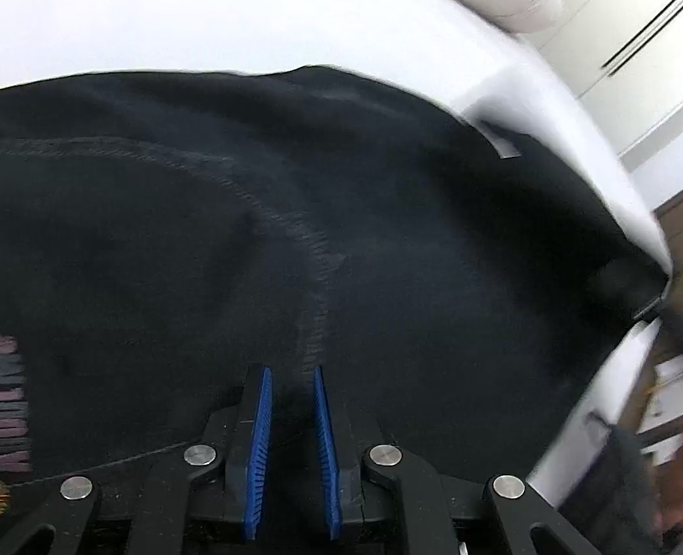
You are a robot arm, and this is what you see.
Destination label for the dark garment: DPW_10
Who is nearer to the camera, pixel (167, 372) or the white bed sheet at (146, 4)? Pixel (167, 372).
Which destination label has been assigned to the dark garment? The dark garment has been assigned the destination label DPW_10.
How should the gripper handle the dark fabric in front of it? It should pinch a fold of the fabric gently and lift it slowly to avoid snagging the stitching.
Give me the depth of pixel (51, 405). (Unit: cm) 8.8 cm.
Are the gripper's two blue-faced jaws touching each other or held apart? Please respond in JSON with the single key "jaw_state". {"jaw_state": "held apart"}
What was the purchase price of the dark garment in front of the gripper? Cannot be determined from the photo.
